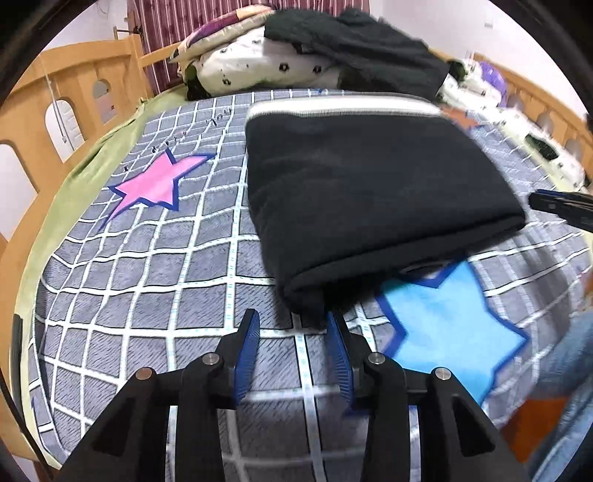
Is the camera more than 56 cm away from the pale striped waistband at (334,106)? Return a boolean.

false

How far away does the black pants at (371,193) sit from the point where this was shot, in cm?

14.7 cm

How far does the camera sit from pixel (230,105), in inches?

15.2 in

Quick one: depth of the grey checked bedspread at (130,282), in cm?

15.3 cm

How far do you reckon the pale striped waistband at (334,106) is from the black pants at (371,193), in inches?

7.2 in

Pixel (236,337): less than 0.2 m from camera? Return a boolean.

true

